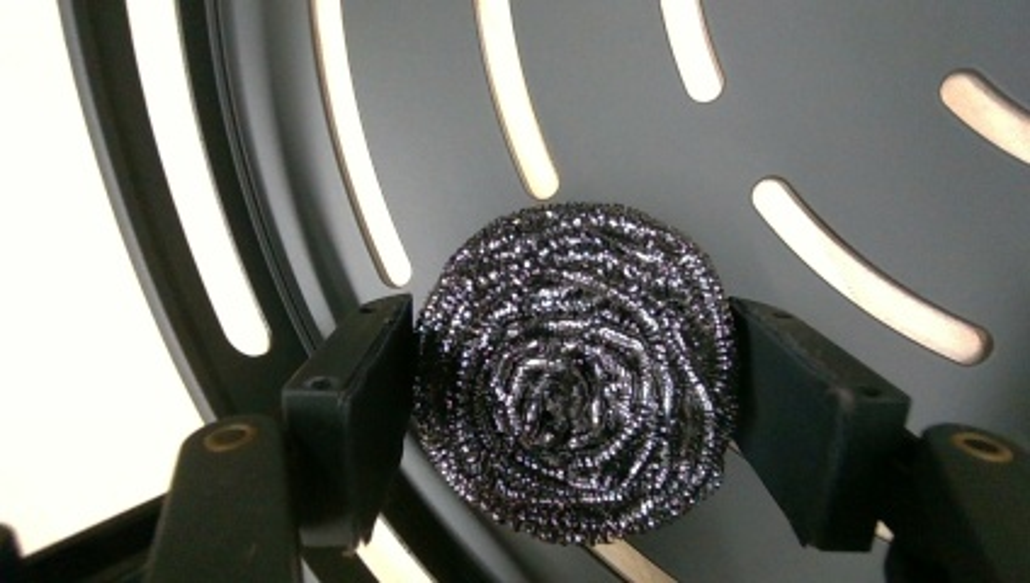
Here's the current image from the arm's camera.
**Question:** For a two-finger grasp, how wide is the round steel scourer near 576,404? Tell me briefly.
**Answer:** The width across the round steel scourer near 576,404 works out to 4.6 centimetres.

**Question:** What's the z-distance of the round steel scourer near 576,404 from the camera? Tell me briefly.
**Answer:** The round steel scourer near 576,404 is at a depth of 7.1 centimetres.

